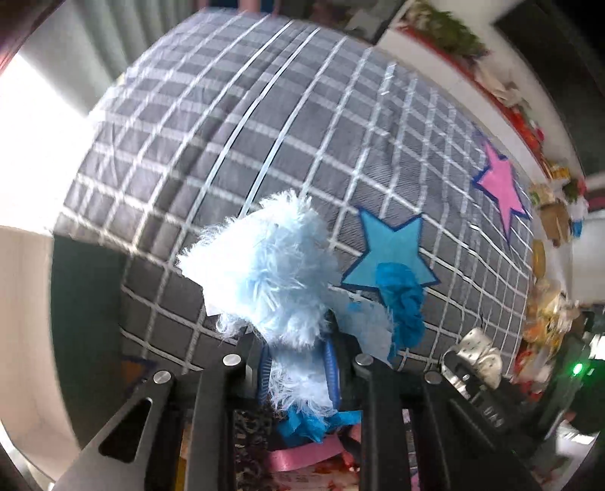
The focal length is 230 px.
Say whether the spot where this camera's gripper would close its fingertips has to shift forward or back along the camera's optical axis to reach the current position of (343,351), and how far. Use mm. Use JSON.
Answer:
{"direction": "back", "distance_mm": 49}

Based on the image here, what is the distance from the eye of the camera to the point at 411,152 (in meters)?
0.228

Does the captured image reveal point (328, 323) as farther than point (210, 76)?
No

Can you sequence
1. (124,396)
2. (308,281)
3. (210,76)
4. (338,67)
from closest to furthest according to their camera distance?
1. (308,281)
2. (124,396)
3. (210,76)
4. (338,67)

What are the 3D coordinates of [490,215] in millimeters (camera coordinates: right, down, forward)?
(291, -64, 255)

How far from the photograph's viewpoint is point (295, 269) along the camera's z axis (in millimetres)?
83

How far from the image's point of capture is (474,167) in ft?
0.834

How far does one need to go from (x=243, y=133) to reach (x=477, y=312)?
0.349 metres

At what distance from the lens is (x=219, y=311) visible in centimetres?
8.0

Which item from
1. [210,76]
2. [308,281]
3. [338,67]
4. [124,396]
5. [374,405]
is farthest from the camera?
[338,67]

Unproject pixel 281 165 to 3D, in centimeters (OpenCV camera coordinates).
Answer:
(-1.4, -8.1, 19.3)

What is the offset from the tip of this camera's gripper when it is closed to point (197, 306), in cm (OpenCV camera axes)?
(-7.8, 0.4, 3.9)

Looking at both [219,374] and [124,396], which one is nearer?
[219,374]

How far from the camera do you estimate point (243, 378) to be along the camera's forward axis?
7.1 centimetres

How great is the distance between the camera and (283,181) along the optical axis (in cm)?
19.3

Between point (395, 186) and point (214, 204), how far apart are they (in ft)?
0.580

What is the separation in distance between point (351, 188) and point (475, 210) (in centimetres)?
19.9

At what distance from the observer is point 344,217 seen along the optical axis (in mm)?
203

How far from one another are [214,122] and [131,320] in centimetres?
19.2

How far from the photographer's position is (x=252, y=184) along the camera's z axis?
18.7 centimetres

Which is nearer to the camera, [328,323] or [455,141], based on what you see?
[328,323]

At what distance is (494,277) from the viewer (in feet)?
0.815

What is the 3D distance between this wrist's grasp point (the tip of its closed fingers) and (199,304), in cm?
8.6

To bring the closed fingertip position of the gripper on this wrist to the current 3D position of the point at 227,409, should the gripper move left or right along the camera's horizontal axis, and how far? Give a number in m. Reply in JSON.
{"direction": "left", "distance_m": 0.020}

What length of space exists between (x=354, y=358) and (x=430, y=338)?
0.634ft

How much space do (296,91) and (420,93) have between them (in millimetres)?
193

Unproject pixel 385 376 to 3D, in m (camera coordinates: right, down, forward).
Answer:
(0.030, 0.040, 0.066)
